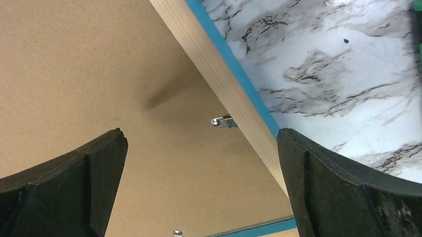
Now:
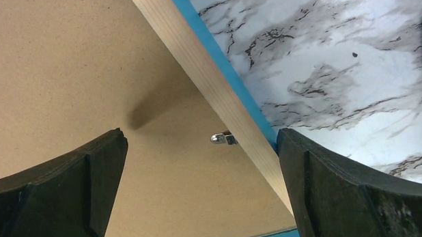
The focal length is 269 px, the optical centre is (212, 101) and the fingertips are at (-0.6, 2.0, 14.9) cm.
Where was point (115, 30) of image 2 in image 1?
[123, 15]
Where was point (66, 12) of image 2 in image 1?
out of view
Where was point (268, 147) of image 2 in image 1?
[267, 133]
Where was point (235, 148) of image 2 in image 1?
[235, 132]
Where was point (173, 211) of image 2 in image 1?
[175, 197]
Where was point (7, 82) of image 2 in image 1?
[23, 66]
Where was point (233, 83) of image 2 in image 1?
[234, 70]
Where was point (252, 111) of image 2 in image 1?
[253, 98]
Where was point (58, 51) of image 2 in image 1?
[70, 36]
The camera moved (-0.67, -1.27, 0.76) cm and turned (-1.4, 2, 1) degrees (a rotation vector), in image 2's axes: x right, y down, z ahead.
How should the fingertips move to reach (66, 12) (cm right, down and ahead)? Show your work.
In image 1: out of view, so can't triangulate
Estimated depth ≈ 13.3 cm
Right of the camera = (x - centre x) * depth / focal length = (66 - 212) * 13.3 / 269 = -7.2 cm
Down from the camera = (y - centre y) * depth / focal length = (12 - 101) * 13.3 / 269 = -4.4 cm
From the fingertips = (right, down, depth) - fingertips = (-7.2, -4.4, 13.3) - (-0.6, 2.0, 14.9) = (-6.6, -6.4, -1.6) cm
Between the fingers? no
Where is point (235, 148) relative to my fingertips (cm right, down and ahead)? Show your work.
In image 1: (235, 132)
Lens distortion: small
With the camera's turn undone = (235, 132) rotated by (1.4, -2, -1) degrees = (226, 125)
Shift in y = 125 - 148 = -23 px
Pixels from centre = 125 - 101 = 24 px
Depth = (focal length * move down - pixels from centre * move ahead) / shift = (269 * (-1.27) - 24 * 0.76) / (-23) = (-341.63 - 18.24) / (-23) = -359.87 / (-23) = 15.6 cm
Right of the camera = (x - centre x) * depth / focal length = (235 - 212) * 15.6 / 269 = 1.3 cm
Down from the camera = (y - centre y) * depth / focal length = (148 - 101) * 15.6 / 269 = 2.7 cm
From the fingertips = (right, down, depth) - fingertips = (1.3, 2.7, 15.6) - (-0.6, 2.0, 14.9) = (1.9, 0.7, 0.7) cm
Between the fingers? maybe
